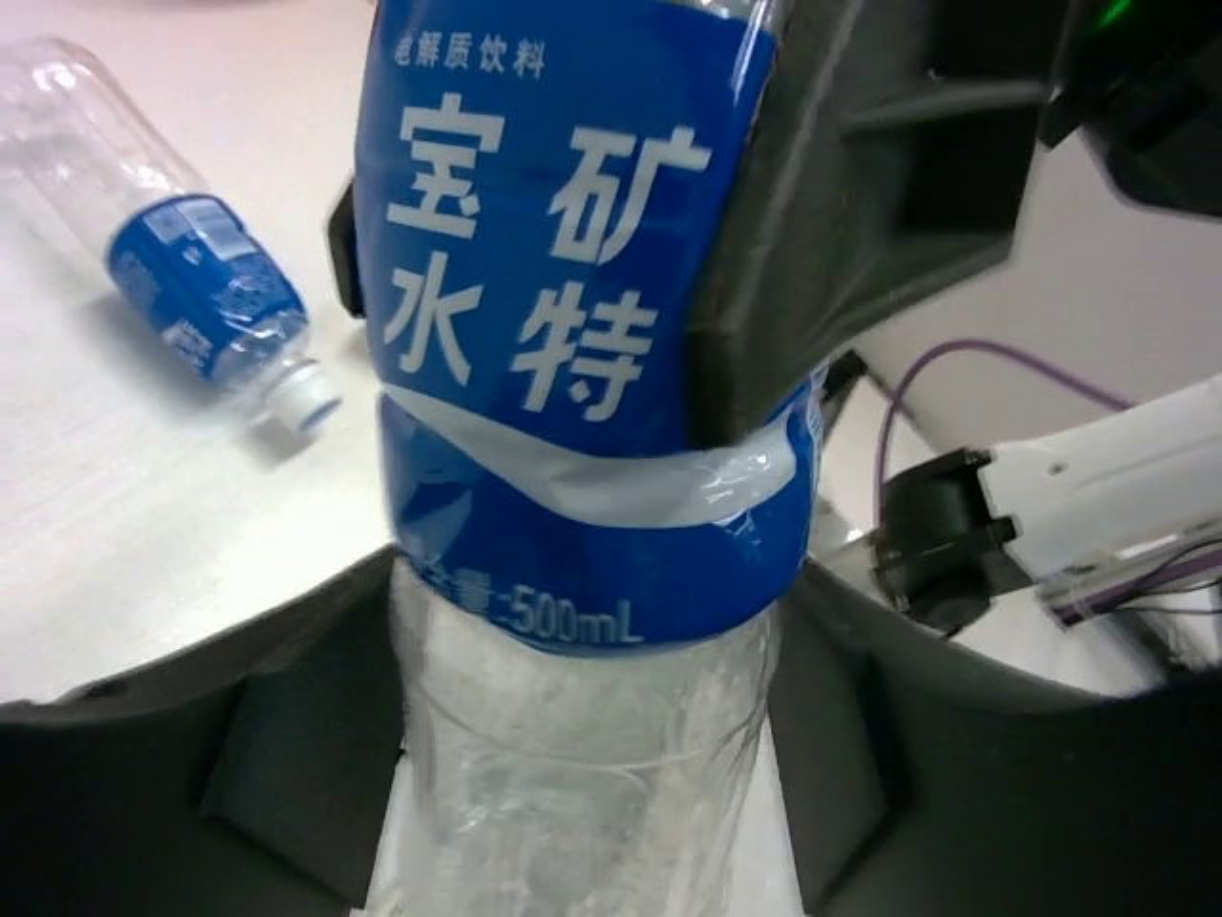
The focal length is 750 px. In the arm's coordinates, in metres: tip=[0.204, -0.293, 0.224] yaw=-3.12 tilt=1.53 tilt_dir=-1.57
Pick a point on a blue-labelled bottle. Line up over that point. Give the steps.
Blue-labelled bottle: pixel (188, 266)
Spot straight below the gripper: (586, 550)
Offset right in the picture ≈ -0.113 m
Offset up in the picture ≈ 0.188 m
Picture right, in the arm's axes = (cos(yaw), sin(yaw)) = (cos(-3.12), sin(-3.12)) = (-1.000, -0.022)
Picture up, in the arm's axes = (-sin(yaw), cos(yaw)) = (0.022, -1.000)
Move = offset right · picture right + offset up · picture up = -0.113 · (-1.000, -0.022) + 0.188 · (0.022, -1.000) = (0.117, -0.186) m
New position = tip + move = (0.204, -0.293) + (0.117, -0.186) = (0.321, -0.479) m
Distance to move = √(0.117² + (-0.186)²) = 0.220 m
Lined up to begin with (within 0.02 m)? 0.220 ≥ 0.02, so no
